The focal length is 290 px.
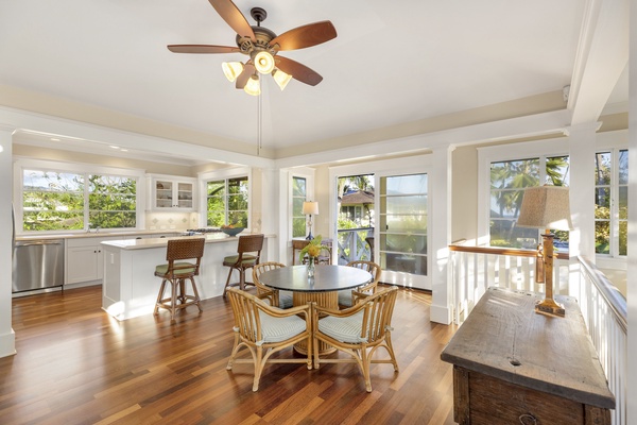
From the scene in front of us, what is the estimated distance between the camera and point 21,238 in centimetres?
461

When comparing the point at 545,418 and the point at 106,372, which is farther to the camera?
the point at 106,372

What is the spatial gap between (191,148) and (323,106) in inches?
77.5

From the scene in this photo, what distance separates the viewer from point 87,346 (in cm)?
286

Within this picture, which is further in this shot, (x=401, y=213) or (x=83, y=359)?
(x=401, y=213)

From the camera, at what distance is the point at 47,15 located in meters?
2.40

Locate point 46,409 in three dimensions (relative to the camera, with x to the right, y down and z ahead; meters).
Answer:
(-1.82, 1.31, 1.96)

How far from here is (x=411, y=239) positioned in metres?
5.07

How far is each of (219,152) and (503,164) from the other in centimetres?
421

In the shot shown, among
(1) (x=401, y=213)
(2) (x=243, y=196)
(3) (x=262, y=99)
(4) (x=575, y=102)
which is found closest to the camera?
(4) (x=575, y=102)

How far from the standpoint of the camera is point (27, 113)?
2871 millimetres

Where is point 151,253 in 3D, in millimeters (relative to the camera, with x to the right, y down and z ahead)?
(-2257, 552, 3969)

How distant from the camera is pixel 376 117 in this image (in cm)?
389

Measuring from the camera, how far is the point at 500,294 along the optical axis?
6.64ft

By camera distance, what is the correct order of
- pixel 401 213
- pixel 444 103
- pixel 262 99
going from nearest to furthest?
pixel 444 103
pixel 262 99
pixel 401 213

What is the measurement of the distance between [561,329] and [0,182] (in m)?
4.38

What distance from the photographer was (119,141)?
3.52m

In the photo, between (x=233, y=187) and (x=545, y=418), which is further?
(x=233, y=187)

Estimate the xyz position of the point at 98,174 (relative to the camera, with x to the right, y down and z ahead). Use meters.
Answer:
(-4.41, -0.75, 5.89)

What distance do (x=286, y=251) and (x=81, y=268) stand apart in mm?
3523

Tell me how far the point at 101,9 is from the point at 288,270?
279cm

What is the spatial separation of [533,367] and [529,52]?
2.65m

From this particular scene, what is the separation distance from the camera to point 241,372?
7.93 ft
